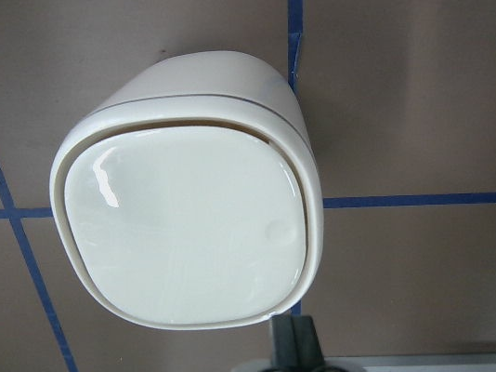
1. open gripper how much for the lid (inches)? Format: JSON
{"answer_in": 4.3}
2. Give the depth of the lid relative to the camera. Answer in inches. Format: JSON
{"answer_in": 7.7}
